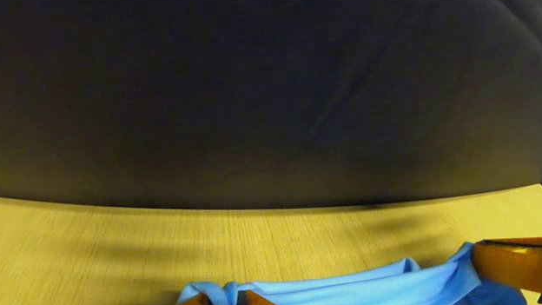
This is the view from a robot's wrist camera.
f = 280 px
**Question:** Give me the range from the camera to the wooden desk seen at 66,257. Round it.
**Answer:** The distance between the lens and the wooden desk seen at 66,257 is 7 in.

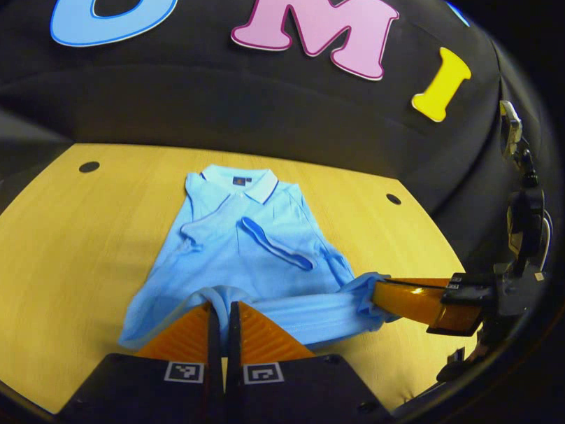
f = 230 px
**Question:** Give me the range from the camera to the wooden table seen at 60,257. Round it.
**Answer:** The distance between the lens and the wooden table seen at 60,257 is 8 in.

